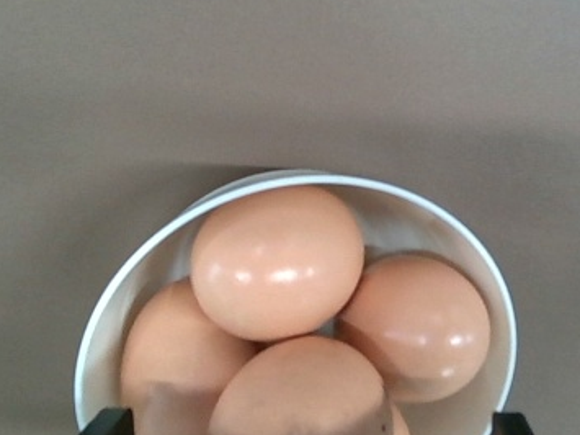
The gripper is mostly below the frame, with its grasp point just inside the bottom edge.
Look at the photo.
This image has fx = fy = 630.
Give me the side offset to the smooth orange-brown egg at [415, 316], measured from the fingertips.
Right 1 inch.
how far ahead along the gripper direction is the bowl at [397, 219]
1 inch.
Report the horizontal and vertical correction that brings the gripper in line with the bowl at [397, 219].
Right 1 inch, up 2 inches.
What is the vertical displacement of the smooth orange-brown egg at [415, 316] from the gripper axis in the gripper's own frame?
Up 1 inch.
